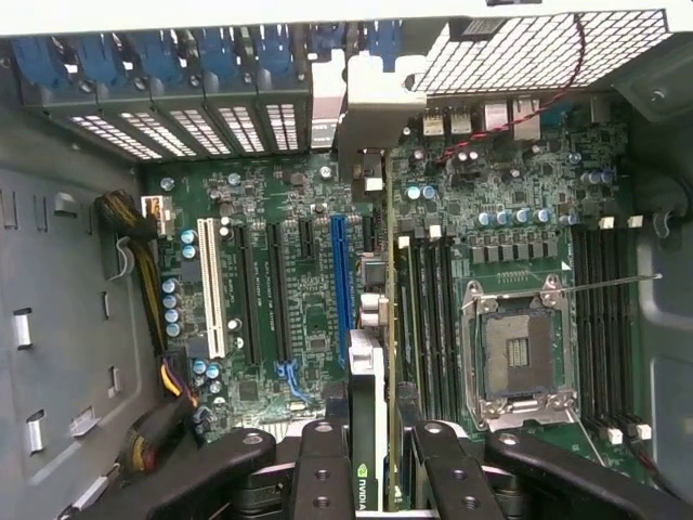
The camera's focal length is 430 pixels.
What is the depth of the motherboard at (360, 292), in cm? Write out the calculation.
True size ~ 31.4 cm
Edge pixels: (166, 292), (635, 292)
Size in the image = 635 - 166 = 469 px
Distance = focal length * true size / size in the image = 430 * 31.4 / 469 = 28.8 cm
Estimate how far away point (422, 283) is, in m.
0.280
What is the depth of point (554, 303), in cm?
28.7
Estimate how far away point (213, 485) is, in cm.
8.5
